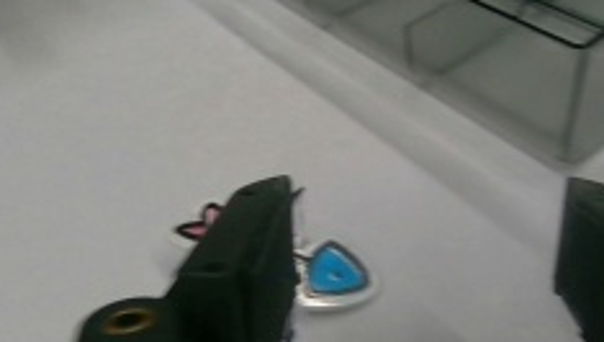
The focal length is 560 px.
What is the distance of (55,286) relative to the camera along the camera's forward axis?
161mm

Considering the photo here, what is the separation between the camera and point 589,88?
0.13 metres

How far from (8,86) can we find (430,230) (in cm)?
18.3

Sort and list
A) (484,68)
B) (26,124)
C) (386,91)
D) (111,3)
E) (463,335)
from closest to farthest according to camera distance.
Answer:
(463,335), (484,68), (386,91), (26,124), (111,3)

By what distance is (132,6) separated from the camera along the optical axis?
0.27 meters

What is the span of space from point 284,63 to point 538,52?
10.9cm

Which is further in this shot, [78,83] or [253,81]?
[78,83]

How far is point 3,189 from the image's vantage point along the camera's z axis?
0.20m

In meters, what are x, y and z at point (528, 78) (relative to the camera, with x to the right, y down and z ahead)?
(0.057, -0.024, 0.136)

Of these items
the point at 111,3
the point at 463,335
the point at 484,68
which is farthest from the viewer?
the point at 111,3

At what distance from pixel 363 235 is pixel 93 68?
0.14 meters

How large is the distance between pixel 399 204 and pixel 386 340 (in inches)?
1.67

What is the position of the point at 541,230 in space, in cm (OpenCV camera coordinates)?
(6.3, 1.5, 13.9)

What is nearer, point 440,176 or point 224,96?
point 440,176

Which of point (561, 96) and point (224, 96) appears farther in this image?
point (224, 96)

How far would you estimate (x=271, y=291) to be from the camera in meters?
0.08

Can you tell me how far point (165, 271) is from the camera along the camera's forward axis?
0.511 feet

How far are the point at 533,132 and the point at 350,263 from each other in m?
0.06

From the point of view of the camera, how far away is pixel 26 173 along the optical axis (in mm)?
199

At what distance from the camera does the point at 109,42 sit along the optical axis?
25.2 cm

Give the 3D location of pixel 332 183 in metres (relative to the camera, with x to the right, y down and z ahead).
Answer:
(0.010, 0.004, 0.167)

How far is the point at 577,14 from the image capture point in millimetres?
200
